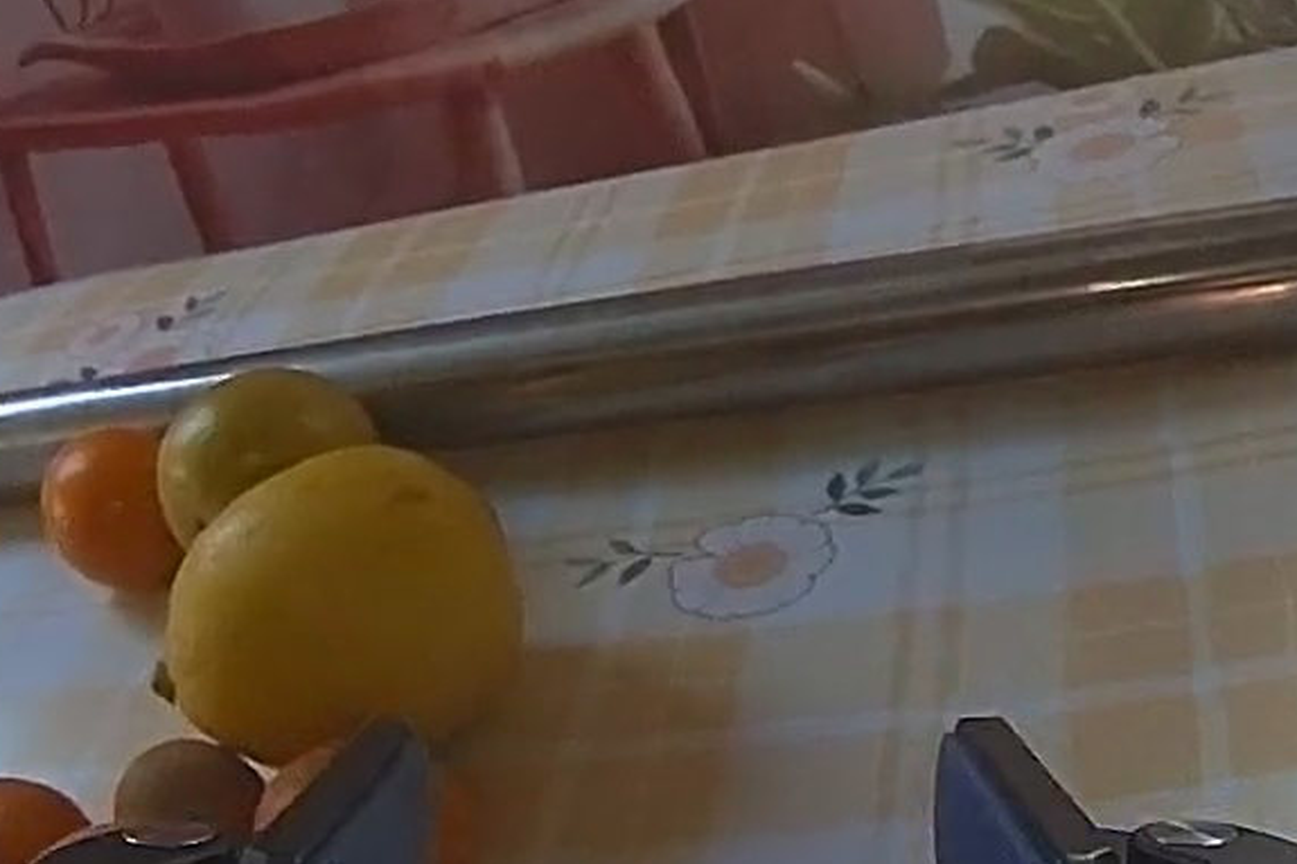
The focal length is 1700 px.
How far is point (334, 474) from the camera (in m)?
0.279
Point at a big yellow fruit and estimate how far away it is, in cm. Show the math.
Pixel: (353, 592)
Endpoints: (167, 624), (517, 582)
Size in the image = √((517 − 167)² + (624 − 582)²) = 353 px
Physical size ≈ 6.0 cm
Distance = focal length × physical size ÷ size in the image = 1700 × 6.0 ÷ 353 = 28.9 cm
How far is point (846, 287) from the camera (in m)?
0.334
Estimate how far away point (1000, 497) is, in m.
0.305
